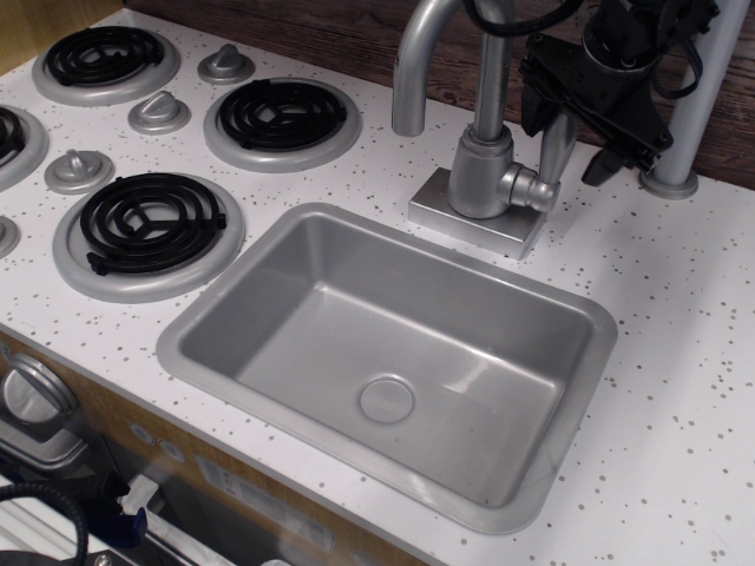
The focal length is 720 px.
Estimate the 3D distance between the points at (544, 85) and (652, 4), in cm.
10.3
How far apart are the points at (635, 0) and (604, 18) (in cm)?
2.3
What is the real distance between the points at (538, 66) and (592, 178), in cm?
7.8
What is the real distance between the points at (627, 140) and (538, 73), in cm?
6.6
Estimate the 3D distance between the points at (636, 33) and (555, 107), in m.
0.132
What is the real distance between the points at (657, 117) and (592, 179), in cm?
6.1
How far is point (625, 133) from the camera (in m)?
0.410
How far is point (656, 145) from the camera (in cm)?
39.5
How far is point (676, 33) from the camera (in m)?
0.337
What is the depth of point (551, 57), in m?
0.414
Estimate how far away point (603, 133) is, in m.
0.424
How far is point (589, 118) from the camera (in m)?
0.424
